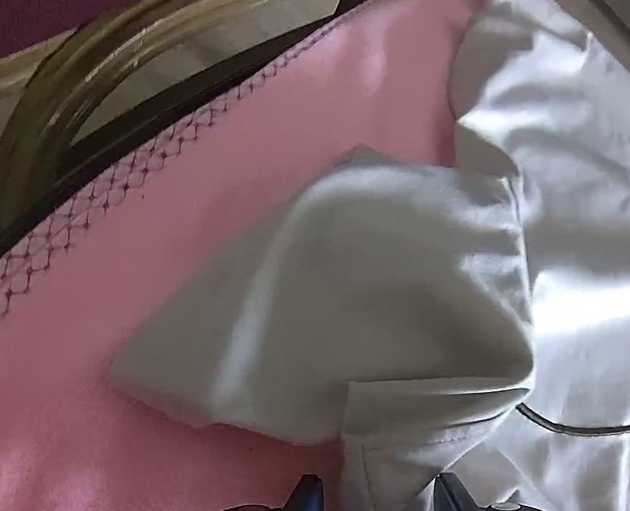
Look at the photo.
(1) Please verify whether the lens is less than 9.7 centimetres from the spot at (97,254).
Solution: No
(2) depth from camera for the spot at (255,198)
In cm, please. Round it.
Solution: 19 centimetres
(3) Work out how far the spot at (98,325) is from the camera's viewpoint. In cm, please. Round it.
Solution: 15 centimetres
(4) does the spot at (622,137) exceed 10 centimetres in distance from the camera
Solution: Yes
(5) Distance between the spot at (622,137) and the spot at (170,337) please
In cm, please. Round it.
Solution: 37 centimetres
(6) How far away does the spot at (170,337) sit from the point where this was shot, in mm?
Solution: 150 millimetres
